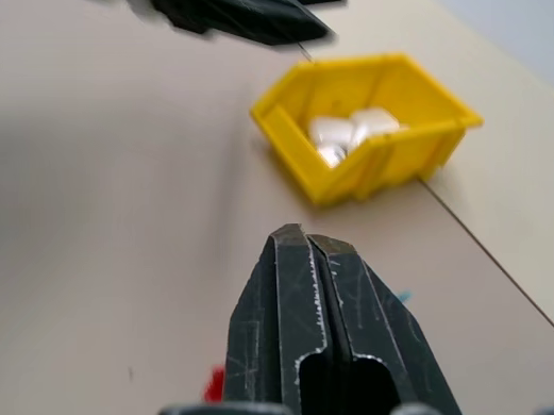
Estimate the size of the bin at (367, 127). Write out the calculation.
Real size ≈ 14.2 cm
Edges: (305, 61), (414, 178)
Size in pixels = √((414 - 305)² + (178 - 61)²) = 160 px
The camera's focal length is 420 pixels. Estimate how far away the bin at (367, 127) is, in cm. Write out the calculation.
Distance = focal length × real size / size in pixels = 420 × 14.2 / 160 = 37.3 cm
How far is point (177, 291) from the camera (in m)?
0.288
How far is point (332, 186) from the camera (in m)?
0.328
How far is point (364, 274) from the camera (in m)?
0.072
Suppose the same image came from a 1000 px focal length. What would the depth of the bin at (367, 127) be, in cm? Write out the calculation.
Distance = focal length × real size / size in pixels = 1000 × 14.2 / 160 = 88.8 cm
